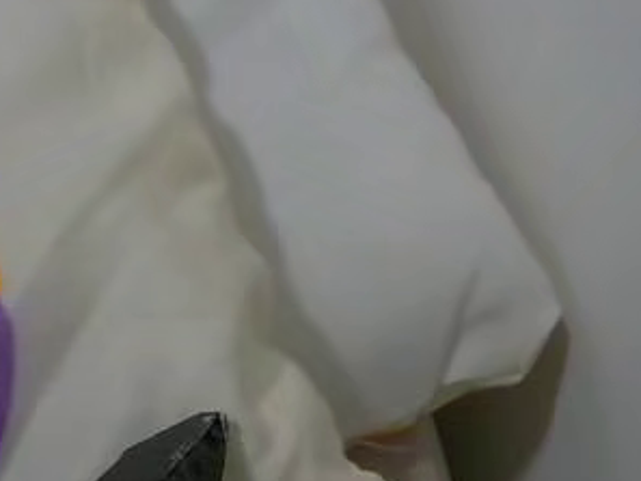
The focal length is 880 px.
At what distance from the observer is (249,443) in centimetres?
12.2

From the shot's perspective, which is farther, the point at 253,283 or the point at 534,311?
the point at 534,311

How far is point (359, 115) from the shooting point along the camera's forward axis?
0.743 feet

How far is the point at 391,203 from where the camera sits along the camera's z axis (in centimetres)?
21.0

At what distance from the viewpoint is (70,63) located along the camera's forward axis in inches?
6.80

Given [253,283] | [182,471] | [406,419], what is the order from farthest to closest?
[406,419]
[253,283]
[182,471]

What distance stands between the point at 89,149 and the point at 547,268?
0.11 meters

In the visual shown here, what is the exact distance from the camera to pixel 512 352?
203mm

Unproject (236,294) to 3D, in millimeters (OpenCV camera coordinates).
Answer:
(-14, 10, 151)

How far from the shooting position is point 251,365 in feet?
0.46

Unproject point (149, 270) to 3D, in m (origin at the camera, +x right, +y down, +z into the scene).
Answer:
(-0.027, 0.005, 0.145)

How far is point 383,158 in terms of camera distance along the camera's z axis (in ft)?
0.72

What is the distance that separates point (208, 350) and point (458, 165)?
103 mm

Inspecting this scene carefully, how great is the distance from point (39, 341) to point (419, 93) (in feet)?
0.43

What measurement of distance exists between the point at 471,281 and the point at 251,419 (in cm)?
8.9

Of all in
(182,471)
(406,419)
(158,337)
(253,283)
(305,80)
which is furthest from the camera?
(305,80)

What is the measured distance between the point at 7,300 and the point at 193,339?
0.03 meters

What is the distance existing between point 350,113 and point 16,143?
0.306ft

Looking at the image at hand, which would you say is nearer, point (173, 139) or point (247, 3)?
point (173, 139)

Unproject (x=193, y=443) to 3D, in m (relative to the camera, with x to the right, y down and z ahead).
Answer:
(-0.014, 0.024, 0.101)

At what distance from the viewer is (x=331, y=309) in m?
0.19

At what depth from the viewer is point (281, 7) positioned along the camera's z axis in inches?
9.76
